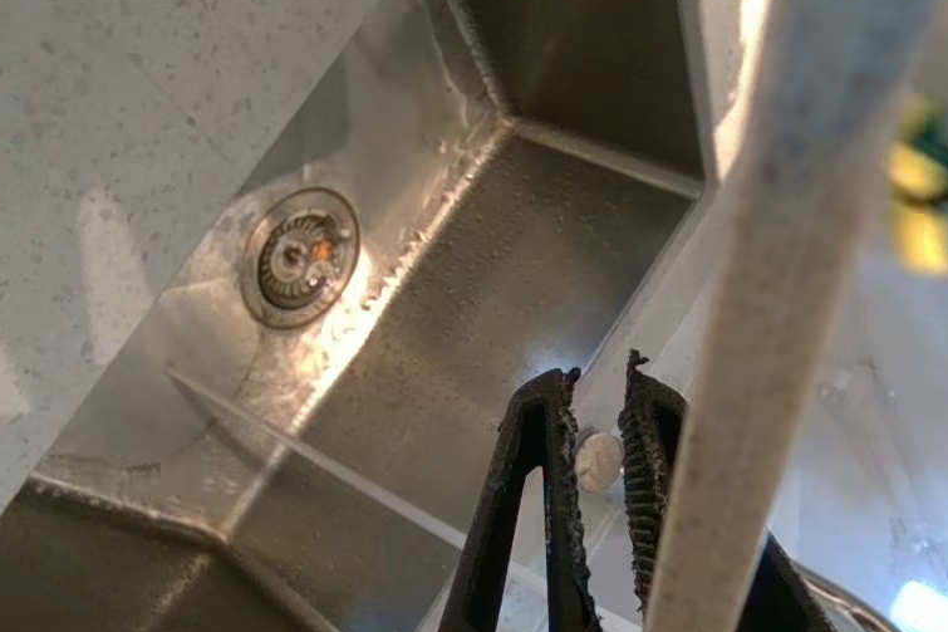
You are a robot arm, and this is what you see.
The camera's distance to the drain comes out to twenty-five inches.
The real-world width of the drain is close to five inches.
